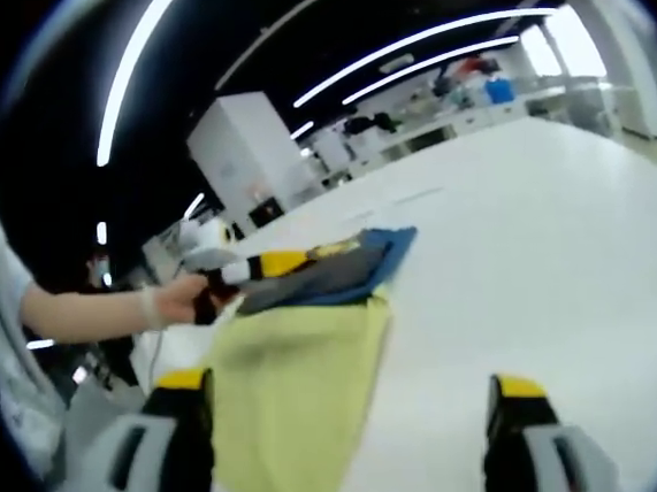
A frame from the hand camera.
How far from the camera would you say the shirt at (313, 344) is?
25.0 centimetres
Ranking pixel (281, 162) and pixel (456, 123) by distance from the camera, which comes out farther?
Pixel (281, 162)
If I drew a straight line from the shirt at (313, 344) to pixel (456, 123), how long would it be?
238.0 centimetres
How far apart, point to point, are pixel (185, 307) and pixel (419, 282)?
29.8 centimetres
Is it the case that pixel (405, 59) lies farther from the camera than pixel (185, 307)? Write 1 for yes and 0 for no.
1
I'm checking: pixel (220, 121) further than 140 centimetres from the camera? Write 1 for yes and 0 for no.
1
Distance between pixel (281, 162) and pixel (220, 121) please
107.6 centimetres
From the camera, how far is pixel (419, 282)?
24.4 centimetres
